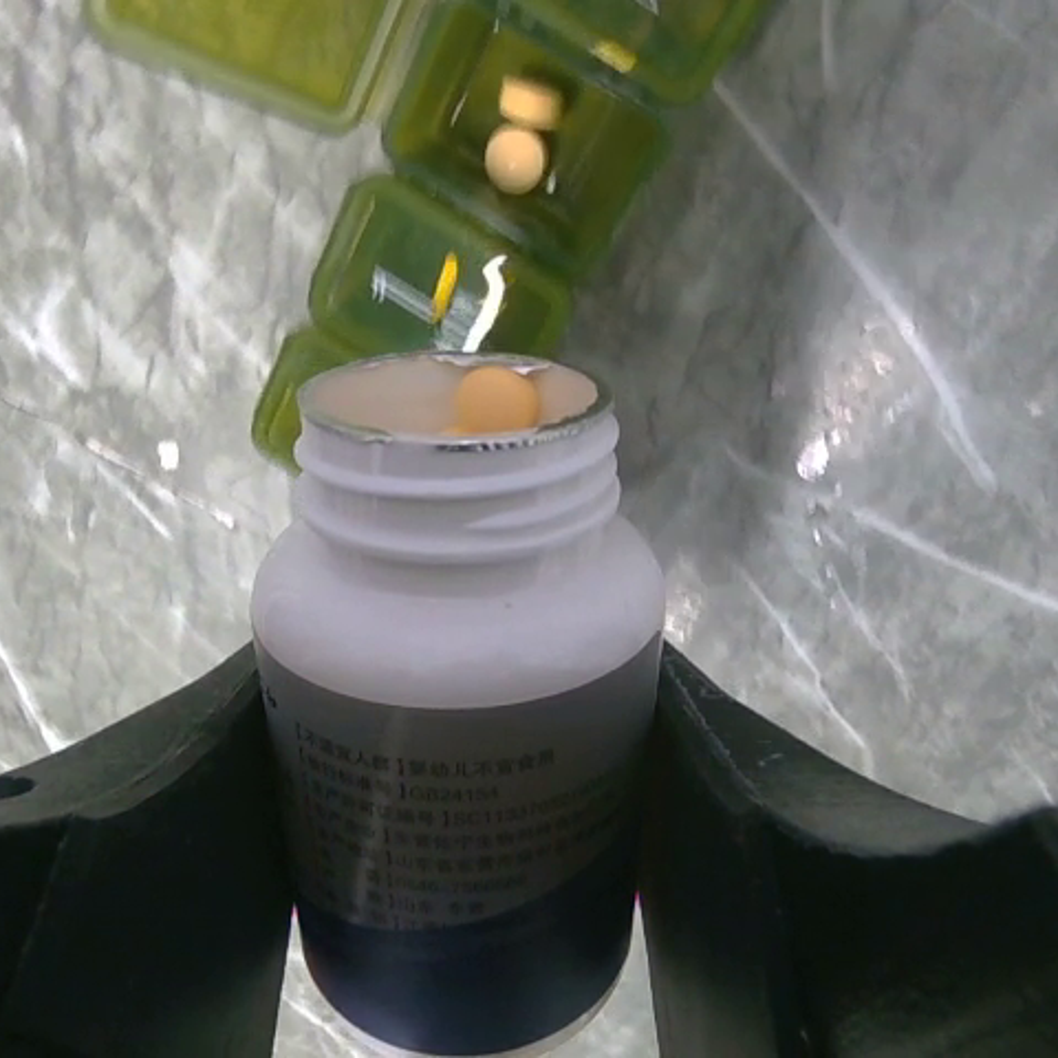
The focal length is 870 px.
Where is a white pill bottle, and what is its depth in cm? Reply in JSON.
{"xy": [459, 596], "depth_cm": 8.7}
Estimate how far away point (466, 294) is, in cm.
14.1
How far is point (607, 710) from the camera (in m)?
0.09
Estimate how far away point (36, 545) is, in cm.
22.5
